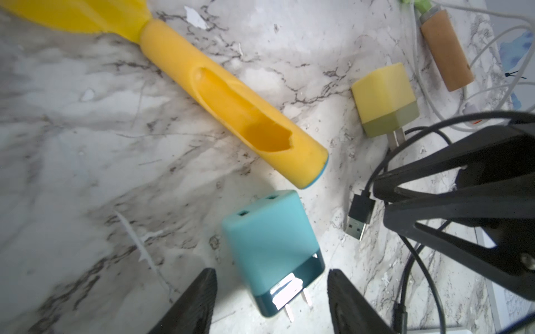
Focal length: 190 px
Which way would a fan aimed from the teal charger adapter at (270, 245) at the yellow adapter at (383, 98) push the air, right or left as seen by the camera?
right
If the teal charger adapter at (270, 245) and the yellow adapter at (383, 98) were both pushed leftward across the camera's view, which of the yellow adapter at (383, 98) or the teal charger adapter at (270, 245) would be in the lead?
the teal charger adapter
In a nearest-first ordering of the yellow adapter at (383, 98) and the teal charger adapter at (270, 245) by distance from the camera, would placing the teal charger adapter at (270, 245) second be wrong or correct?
wrong
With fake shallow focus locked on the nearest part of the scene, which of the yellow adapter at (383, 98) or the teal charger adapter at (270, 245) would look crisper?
the teal charger adapter
